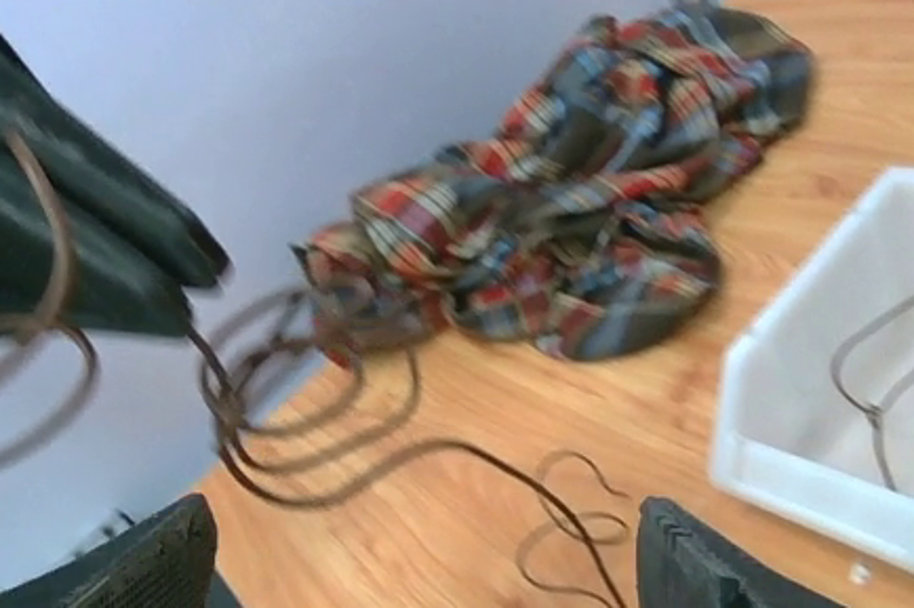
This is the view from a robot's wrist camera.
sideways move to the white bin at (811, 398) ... Right by 181 mm.
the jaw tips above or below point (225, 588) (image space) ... Above.
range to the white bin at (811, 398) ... 457 mm.
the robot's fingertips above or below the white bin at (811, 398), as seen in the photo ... Below.
